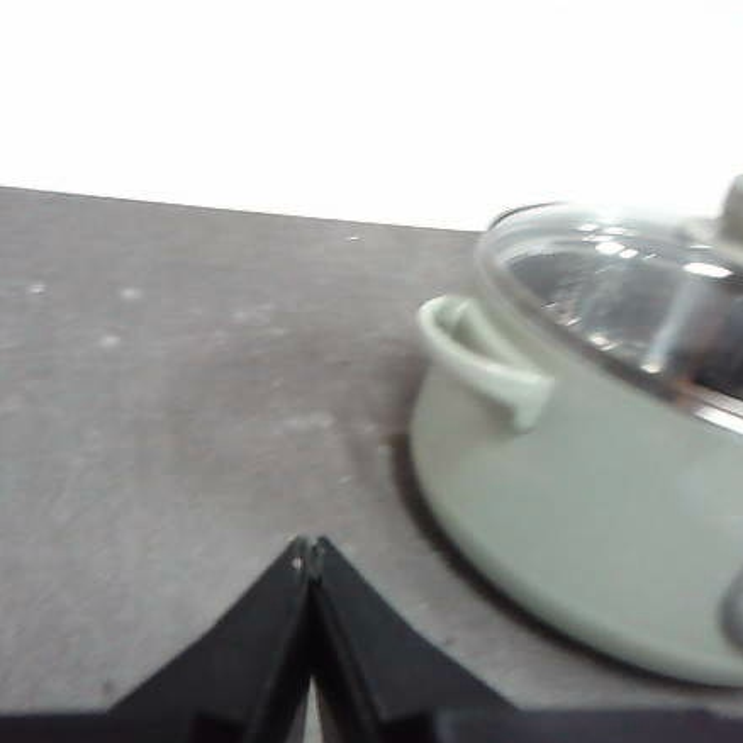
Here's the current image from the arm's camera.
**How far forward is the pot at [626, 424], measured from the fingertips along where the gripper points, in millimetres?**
152 mm

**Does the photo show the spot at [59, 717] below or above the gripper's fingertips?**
below

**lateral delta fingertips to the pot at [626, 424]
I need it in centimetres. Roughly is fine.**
right by 12 cm

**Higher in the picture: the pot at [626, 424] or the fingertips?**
the pot at [626, 424]

